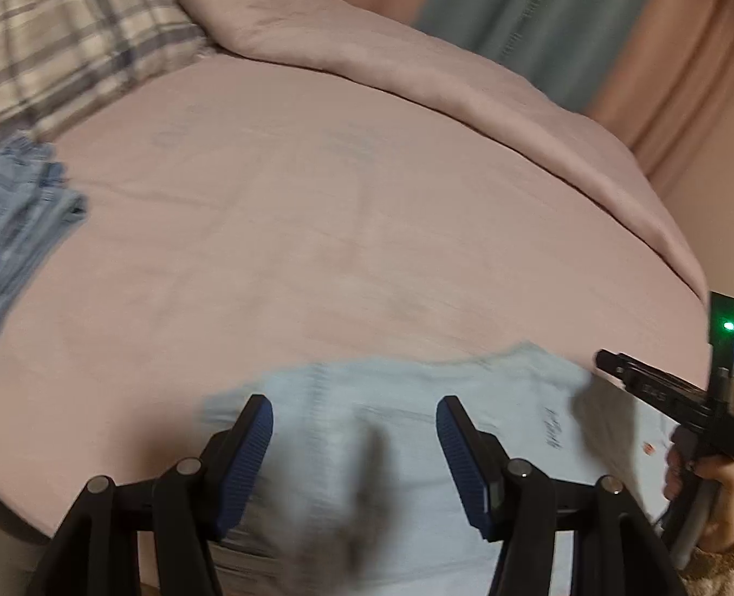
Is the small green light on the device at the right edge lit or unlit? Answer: It is lit
Tell me the distance from the camera to the pants @ x=389, y=483. Answer: It's roughly 16.2 centimetres from the lens.
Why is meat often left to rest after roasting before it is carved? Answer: Resting helps the meat keep its juices when it is cut.
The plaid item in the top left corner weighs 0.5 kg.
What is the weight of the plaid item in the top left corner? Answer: 0.5 kg
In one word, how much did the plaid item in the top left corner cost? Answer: Unknown
What distance separates point x=145, y=554 from the camera? Answer: Its depth is about 10.6 centimetres.
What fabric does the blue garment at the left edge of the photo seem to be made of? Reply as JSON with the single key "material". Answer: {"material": "denim"}
